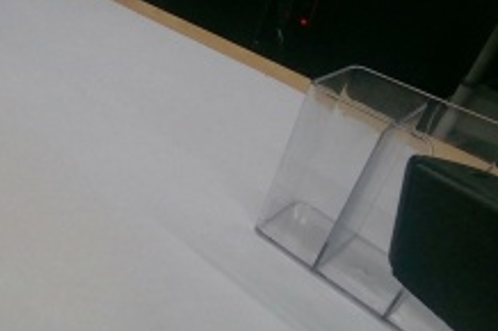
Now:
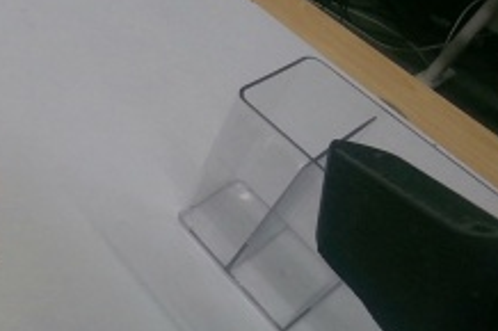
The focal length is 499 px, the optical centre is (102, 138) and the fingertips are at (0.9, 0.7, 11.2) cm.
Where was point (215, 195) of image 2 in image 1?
[285, 211]
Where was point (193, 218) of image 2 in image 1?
[268, 229]
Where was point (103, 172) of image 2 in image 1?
[175, 197]
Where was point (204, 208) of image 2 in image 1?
[277, 222]
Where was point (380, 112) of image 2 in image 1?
[430, 102]
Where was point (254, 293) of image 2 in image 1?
[345, 286]
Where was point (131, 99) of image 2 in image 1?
[185, 145]
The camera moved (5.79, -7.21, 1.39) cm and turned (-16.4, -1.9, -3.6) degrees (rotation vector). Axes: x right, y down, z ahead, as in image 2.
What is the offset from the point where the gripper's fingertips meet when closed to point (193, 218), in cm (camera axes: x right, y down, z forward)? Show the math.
Match in image 1: (268, 229)
Lens distortion: small
With the camera's turn undone = (268, 229) rotated by (16.4, 1.9, 3.6) degrees = (283, 96)
Parallax in y = 96 - 218 = -122 px
Pixels from centre = 96 - 138 = -42 px
Depth = (focal length × move down - pixels from centre × move ahead) / parallax = (499 × (-7.21) - (-42) × 1.39) / (-122) = (-3597.79 - (-58.38)) / (-122) = -3539.41 / (-122) = 29.0 cm
Right of the camera = (x - centre x) × depth / focal length = (193 - 102) × 29.0 / 499 = 5.3 cm
Down from the camera = (y - centre y) × depth / focal length = (218 - 138) × 29.0 / 499 = 4.6 cm
Offset = (right, down, depth) - fingertips = (5.3, 4.6, 29.0) - (0.9, 0.7, 11.2) = (4.4, 3.9, 17.8) cm
Is that point where the fingertips would close? no
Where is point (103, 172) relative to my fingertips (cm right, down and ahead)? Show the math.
Match in image 1: (175, 197)
Lens distortion: small
With the camera's turn undone = (175, 197) rotated by (16.4, 1.9, 3.6) degrees = (193, 58)
Parallax in y = 58 - 172 = -114 px
Pixels from centre = 58 - 138 = -80 px
Depth = (focal length × move down - pixels from centre × move ahead) / parallax = (499 × (-7.21) - (-80) × 1.39) / (-114) = (-3597.79 - (-111.2)) / (-114) = -3486.59 / (-114) = 30.6 cm
Right of the camera = (x - centre x) × depth / focal length = (103 - 102) × 30.6 / 499 = 0.1 cm
Down from the camera = (y - centre y) × depth / focal length = (172 - 138) × 30.6 / 499 = 2.1 cm
Offset = (right, down, depth) - fingertips = (0.1, 2.1, 30.6) - (0.9, 0.7, 11.2) = (-0.8, 1.4, 19.4) cm
Is that point where the fingertips would close? no
